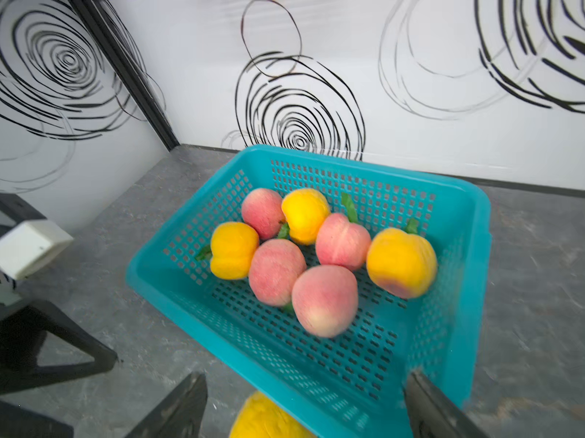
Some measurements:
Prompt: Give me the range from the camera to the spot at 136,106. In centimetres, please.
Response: Roughly 68.4 centimetres.

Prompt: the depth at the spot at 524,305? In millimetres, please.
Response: Roughly 266 millimetres.

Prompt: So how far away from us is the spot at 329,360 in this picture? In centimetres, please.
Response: Roughly 28.1 centimetres.

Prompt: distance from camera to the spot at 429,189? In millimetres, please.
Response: Roughly 281 millimetres.

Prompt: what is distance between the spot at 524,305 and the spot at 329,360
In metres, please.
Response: Roughly 0.231 metres.

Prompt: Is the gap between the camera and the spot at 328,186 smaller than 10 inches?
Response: No.

